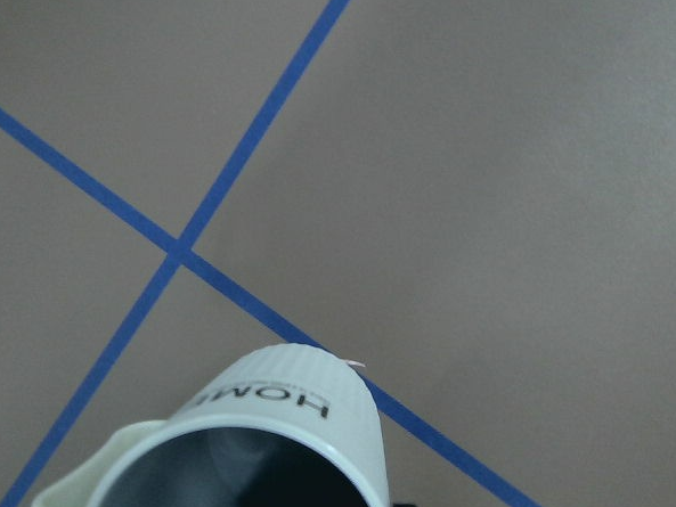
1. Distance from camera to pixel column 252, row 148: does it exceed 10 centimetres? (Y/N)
Y
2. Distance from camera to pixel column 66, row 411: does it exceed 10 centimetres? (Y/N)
Y
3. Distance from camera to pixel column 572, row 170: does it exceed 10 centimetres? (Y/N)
Y
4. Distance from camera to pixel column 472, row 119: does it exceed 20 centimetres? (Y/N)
Y
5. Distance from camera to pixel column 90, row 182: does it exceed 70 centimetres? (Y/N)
N
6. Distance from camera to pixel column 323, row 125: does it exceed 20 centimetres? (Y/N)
Y
